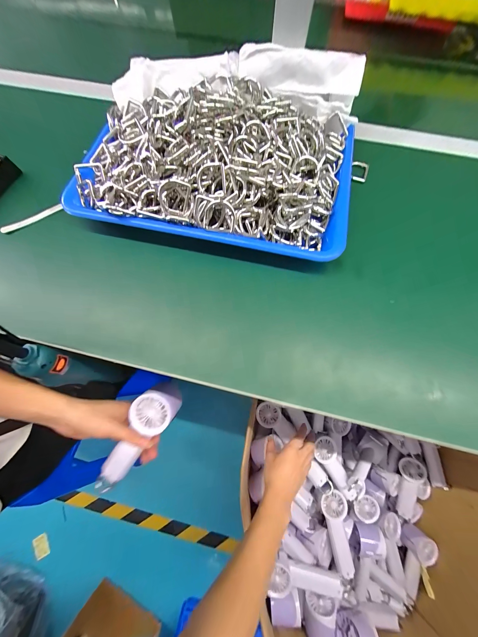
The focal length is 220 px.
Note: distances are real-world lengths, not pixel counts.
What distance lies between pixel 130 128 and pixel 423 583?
3.975 feet

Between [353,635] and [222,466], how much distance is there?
0.505m

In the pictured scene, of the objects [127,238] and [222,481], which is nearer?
[127,238]

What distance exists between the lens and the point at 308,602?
465mm

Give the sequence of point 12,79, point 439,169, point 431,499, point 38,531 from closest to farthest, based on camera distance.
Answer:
1. point 439,169
2. point 12,79
3. point 431,499
4. point 38,531

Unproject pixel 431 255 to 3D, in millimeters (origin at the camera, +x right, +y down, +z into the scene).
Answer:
(310, -102, 347)

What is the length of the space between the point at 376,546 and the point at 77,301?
2.867 feet

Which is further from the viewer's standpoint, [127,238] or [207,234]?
[127,238]

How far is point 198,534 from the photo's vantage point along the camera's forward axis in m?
0.773

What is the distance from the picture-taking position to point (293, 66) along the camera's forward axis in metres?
0.263

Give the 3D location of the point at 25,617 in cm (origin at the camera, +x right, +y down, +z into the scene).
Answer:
(-68.1, 95.5, 68.9)

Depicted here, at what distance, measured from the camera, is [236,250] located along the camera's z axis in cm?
26.1

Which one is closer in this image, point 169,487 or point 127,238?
point 127,238

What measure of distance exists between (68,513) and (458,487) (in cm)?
135.1

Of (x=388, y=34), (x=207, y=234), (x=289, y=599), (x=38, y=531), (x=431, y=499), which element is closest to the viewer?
(x=207, y=234)

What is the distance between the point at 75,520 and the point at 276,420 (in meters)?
0.975

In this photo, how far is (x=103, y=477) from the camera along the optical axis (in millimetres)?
352

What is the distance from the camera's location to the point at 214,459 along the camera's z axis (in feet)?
2.813

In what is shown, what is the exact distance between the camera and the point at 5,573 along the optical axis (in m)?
0.731

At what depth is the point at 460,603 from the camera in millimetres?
535

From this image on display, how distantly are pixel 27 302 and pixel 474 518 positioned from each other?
1137mm

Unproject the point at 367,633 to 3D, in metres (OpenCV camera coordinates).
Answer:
(0.270, 0.661, 0.453)

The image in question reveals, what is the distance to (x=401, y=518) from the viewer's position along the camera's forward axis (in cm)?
65.8
